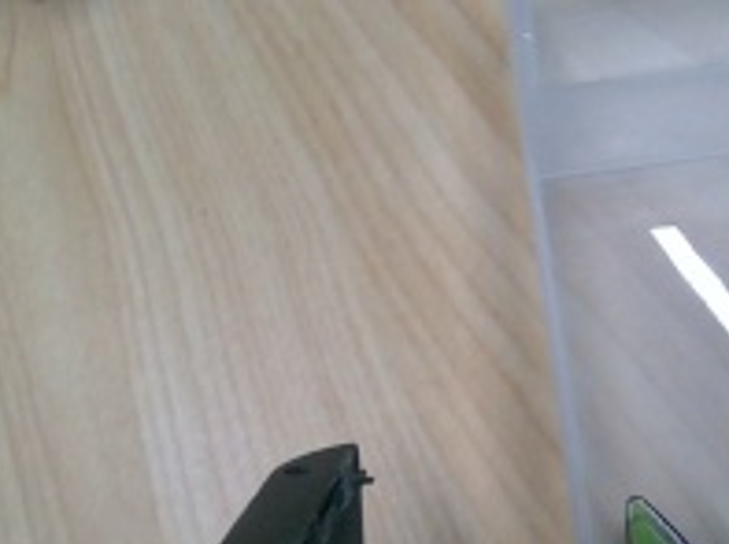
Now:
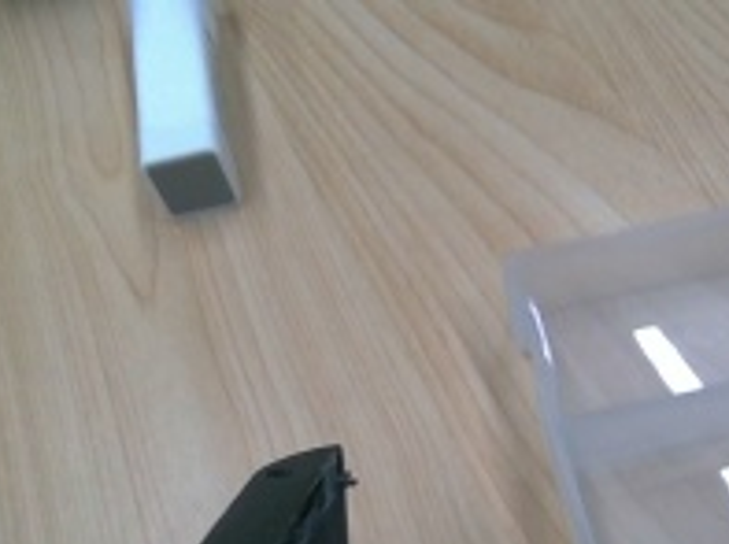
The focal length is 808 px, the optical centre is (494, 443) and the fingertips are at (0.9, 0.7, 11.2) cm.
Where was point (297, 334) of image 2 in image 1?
[169, 114]
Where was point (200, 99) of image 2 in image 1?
out of view
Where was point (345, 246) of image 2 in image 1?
[228, 14]
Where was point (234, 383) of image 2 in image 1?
[96, 171]
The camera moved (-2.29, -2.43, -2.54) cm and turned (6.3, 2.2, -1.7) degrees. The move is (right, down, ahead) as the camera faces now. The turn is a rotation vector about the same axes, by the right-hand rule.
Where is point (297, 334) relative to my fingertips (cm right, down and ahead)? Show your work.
In image 1: (169, 114)
Lens distortion: small
Without the rotation = (169, 114) rotated by (-6.3, -2.2, 1.7) degrees = (154, 200)
Shift in x = 154 − 297 = -143 px
Pixels from centre = 154 − 494 = -340 px
Depth = (focal length × move right − pixels from centre × move ahead) / shift = (808 × (-2.29) − (-340) × (-2.54)) / (-143) = (-1850.32 − 863.6) / (-143) = -2713.92 / (-143) = 19.0 cm
Right of the camera = (x − centre x) × depth / focal length = (297 − 494) × 19.0 / 808 = -4.6 cm
Down from the camera = (y − centre y) × depth / focal length = (334 − 443) × 19.0 / 808 = -2.6 cm
From the fingertips = (right, down, depth) − fingertips = (-4.6, -2.6, 19.0) − (0.9, 0.7, 11.2) = (-5.5, -3.3, 7.8) cm
Would closing now pinch that exact spot? no
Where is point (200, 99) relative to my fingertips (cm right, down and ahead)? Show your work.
In image 1: out of view, so can't triangulate
Estimated depth ≈ 19.9 cm
Right of the camera = (x − centre x) × depth / focal length = (200 − 494) × 19.9 / 808 = -7.2 cm
Down from the camera = (y − centre y) × depth / focal length = (99 − 443) × 19.9 / 808 = -8.5 cm
From the fingertips = (right, down, depth) − fingertips = (-7.2, -8.5, 19.9) − (0.9, 0.7, 11.2) = (-8.1, -9.2, 8.7) cm
Would closing now pinch that exact spot? no
